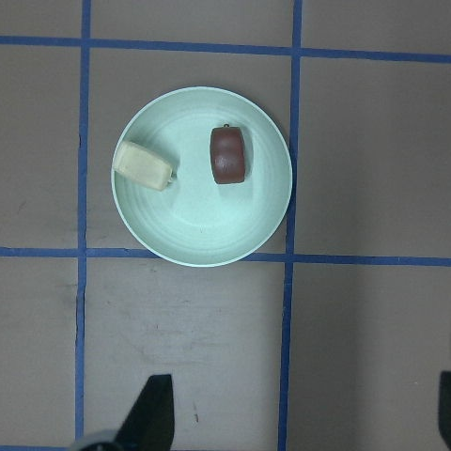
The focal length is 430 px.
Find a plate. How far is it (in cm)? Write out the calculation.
Location: (198, 223)
Opposite edges: (186, 264), (218, 88)
Span in the image = √((218 - 186)² + (264 - 88)²) = 179 px
Real span ≈ 20.0 cm
Depth = focal length · real span / span in the image = 430 · 20.0 / 179 = 48.0 cm
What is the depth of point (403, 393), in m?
0.527
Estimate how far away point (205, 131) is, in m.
0.506
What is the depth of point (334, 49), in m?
0.509
